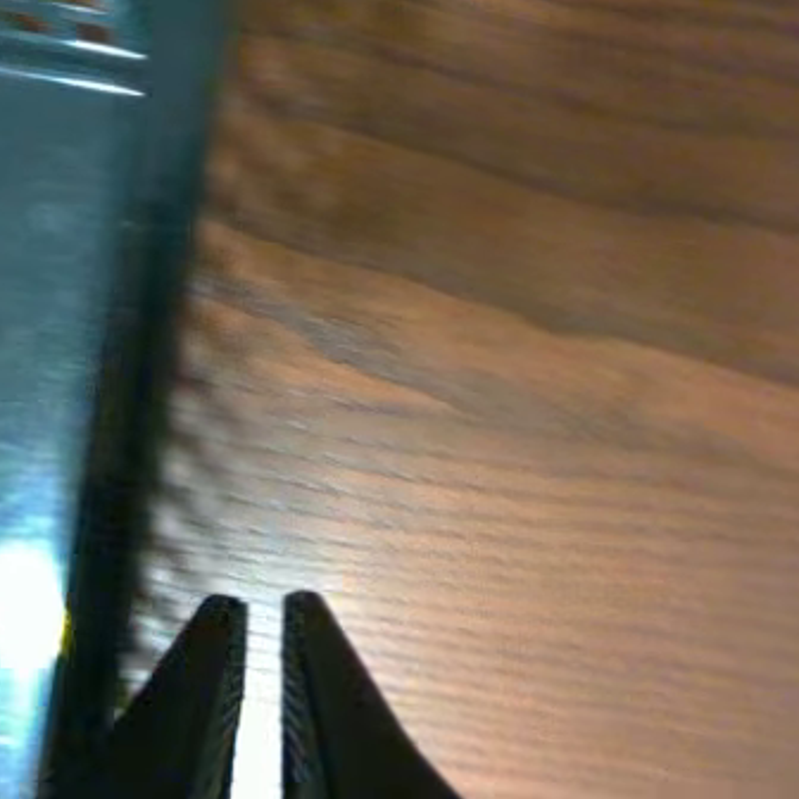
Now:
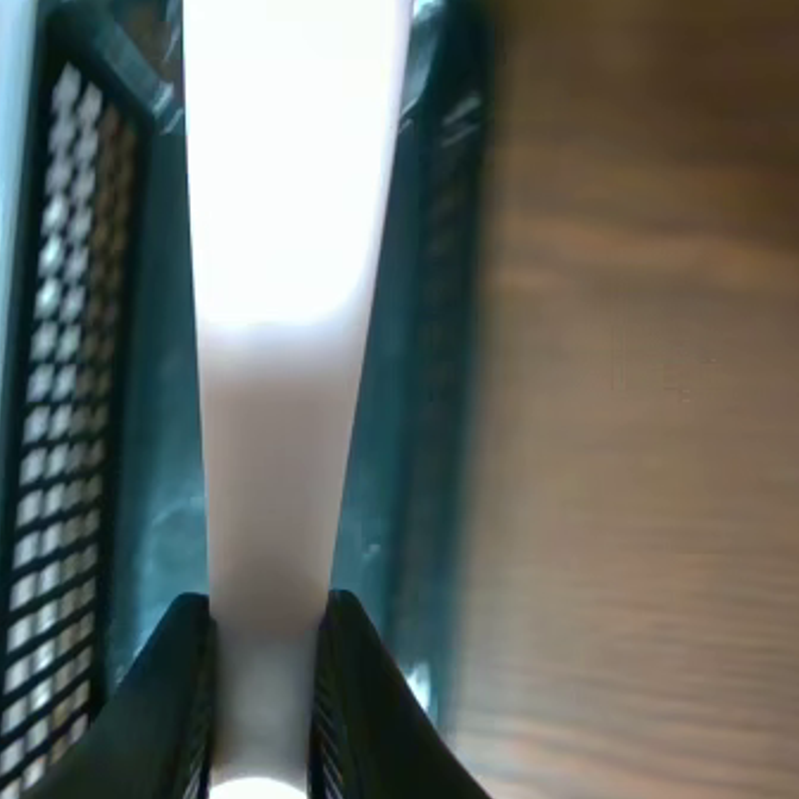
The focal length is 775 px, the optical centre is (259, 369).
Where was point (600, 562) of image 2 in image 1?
out of view
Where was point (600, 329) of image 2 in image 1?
[446, 486]
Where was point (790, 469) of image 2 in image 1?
[701, 726]
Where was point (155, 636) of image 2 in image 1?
on the gripper
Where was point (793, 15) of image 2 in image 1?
out of view
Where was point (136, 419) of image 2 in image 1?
out of view
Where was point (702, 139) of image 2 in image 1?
[655, 183]
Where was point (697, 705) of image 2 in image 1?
out of view
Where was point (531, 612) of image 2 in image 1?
out of view
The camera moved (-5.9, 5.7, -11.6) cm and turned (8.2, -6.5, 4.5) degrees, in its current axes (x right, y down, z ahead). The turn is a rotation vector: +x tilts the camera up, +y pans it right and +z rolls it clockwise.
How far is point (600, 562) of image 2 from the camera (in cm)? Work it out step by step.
Same point in image 1: out of view, so can't triangulate
Depth by eye ≈ 26.5 cm
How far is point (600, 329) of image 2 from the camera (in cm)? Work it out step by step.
Same point in image 1: (446, 486)
Lens distortion: small
With the camera's turn undone = (446, 486) rotated by (-8.2, 6.5, -4.5) degrees = (564, 589)
Parallax in y = 589 − 329 = 260 px
Pixels from centre = 589 − 369 = 220 px
Depth = (focal length × move down − pixels from centre × move ahead) ÷ parallax = (775 × 5.7 − 220 × (-11.6)) ÷ 260 = (4417.5 − (-2552)) ÷ 260 = 6969.5 ÷ 260 = 26.8 cm
